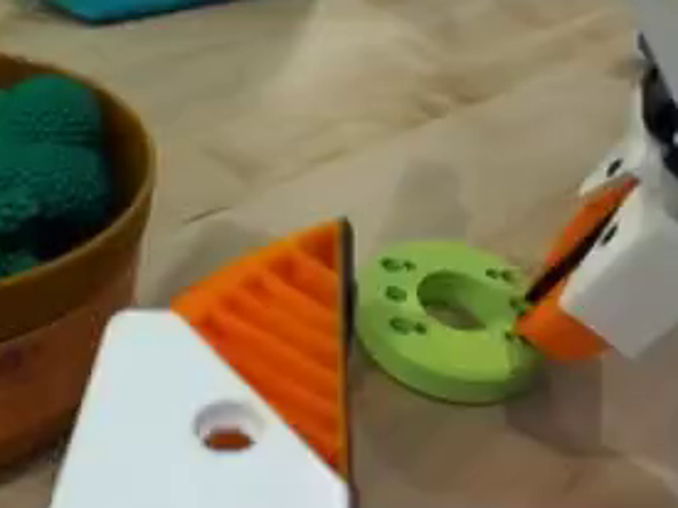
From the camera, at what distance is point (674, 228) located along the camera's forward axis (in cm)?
29.9

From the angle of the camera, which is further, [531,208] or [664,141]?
[531,208]

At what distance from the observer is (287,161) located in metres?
0.499

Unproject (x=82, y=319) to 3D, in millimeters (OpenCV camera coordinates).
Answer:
(-81, 20, 285)

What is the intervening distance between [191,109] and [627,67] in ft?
1.133

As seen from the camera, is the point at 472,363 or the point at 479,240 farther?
the point at 479,240

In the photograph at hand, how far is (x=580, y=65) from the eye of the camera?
0.664 meters

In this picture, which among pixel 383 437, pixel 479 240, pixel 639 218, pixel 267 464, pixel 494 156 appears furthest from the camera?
pixel 494 156

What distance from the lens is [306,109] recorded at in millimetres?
548

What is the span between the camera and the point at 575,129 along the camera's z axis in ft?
1.923

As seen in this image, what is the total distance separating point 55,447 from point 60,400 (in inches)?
1.21

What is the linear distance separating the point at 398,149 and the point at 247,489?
441 mm

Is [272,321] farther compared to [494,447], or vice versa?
[494,447]

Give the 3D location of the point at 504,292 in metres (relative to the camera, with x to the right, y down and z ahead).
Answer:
(0.076, 0.017, 0.411)

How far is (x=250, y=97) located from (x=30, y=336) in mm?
304

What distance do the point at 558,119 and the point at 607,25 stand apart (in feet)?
0.625

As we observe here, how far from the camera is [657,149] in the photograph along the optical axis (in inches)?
12.58

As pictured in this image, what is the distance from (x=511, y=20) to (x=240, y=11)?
221mm

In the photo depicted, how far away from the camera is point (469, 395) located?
0.374 m

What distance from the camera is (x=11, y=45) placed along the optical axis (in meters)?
0.546

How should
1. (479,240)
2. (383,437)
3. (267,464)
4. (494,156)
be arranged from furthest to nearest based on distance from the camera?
1. (494,156)
2. (479,240)
3. (383,437)
4. (267,464)

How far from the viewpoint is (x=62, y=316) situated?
0.904 feet

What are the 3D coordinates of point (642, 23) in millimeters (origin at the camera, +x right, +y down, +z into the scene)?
(102, -78, 298)
